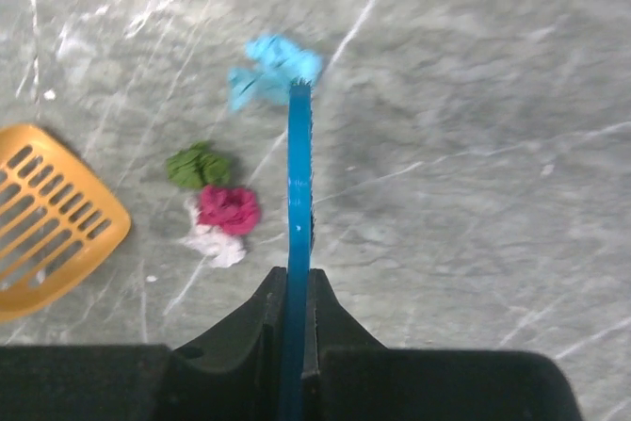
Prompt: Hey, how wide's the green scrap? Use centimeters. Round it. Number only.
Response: 3

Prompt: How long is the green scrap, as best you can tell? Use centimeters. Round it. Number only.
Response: 4

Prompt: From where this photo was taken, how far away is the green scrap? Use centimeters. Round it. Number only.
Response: 27

